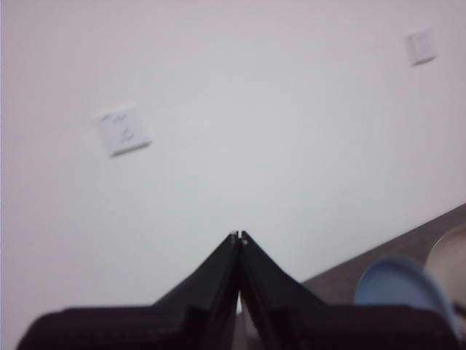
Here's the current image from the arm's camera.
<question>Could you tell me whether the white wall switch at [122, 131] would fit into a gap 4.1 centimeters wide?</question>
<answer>no</answer>
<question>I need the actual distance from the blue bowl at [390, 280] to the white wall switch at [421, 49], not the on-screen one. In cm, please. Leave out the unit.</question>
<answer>72.8</answer>
